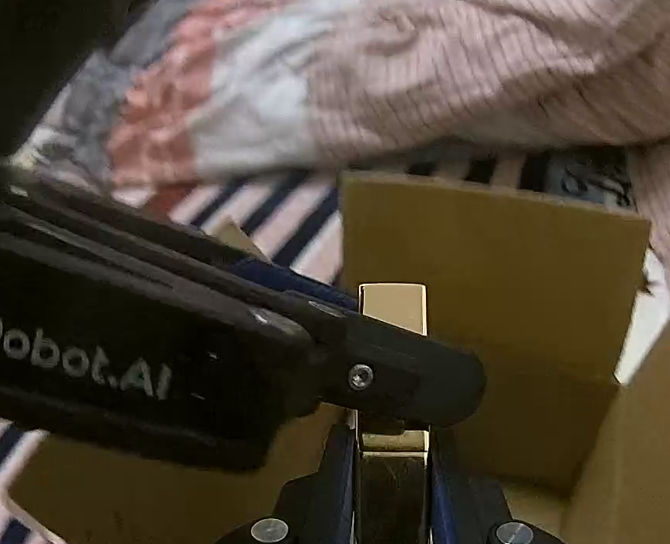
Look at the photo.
Quick one: depth of the surface at (x=535, y=47)?
a) 18.5 cm b) 8.6 cm c) 39.6 cm
c) 39.6 cm
Along the viewing direction, how far away is the surface at (x=127, y=44)?
a) 42.8 cm b) 182.3 cm c) 69.4 cm d) 112.5 cm
c) 69.4 cm
Need depth of the surface at (x=356, y=456) from the camera.
a) 6.4 cm b) 16.0 cm c) 4.1 cm d) 10.1 cm
d) 10.1 cm
Camera-wise, the surface at (x=119, y=64) or the surface at (x=396, y=338), which is closer?
a) the surface at (x=119, y=64) b) the surface at (x=396, y=338)
b) the surface at (x=396, y=338)
Please tell me the depth of the surface at (x=204, y=78) as seen from the camera.
a) 58.9 cm b) 33.2 cm c) 18.7 cm
a) 58.9 cm
Let me know the depth of the surface at (x=211, y=151).
a) 30.8 cm b) 57.4 cm
b) 57.4 cm
Next, the distance between the surface at (x=204, y=78) and the surface at (x=127, y=44).
a) 2.9 cm b) 12.0 cm c) 24.6 cm d) 5.9 cm
c) 24.6 cm
